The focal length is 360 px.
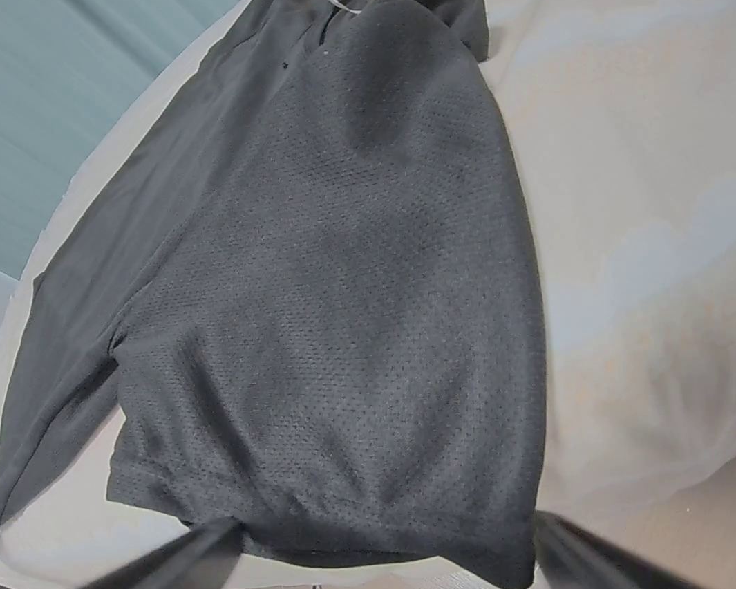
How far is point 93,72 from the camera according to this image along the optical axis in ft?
3.992

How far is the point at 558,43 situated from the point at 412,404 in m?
0.130

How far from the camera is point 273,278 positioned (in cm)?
11.0

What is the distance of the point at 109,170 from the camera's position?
0.521 metres

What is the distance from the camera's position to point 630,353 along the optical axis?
6.7 centimetres

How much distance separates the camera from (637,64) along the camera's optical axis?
0.283ft

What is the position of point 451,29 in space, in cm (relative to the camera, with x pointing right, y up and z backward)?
(3.3, 10.7, -12.6)

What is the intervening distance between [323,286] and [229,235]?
0.047m

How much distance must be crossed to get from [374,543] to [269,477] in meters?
0.035

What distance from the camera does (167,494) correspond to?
9.7 cm

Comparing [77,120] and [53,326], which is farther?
[77,120]

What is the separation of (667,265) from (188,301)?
0.145 m

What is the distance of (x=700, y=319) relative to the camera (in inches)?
2.49

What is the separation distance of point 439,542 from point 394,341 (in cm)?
5.2

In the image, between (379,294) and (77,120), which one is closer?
(379,294)

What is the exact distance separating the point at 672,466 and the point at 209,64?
452 mm

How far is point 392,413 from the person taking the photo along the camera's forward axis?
83 mm

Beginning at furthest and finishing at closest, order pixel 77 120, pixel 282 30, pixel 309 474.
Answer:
pixel 77 120 → pixel 282 30 → pixel 309 474

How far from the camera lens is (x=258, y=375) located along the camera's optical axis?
4.01 inches

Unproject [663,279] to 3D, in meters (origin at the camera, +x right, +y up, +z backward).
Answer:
(0.066, 0.005, -0.066)

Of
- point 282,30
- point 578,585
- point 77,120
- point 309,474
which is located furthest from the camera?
point 77,120

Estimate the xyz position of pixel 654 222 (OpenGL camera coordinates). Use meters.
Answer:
(0.066, 0.018, -0.070)

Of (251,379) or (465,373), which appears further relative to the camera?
(251,379)
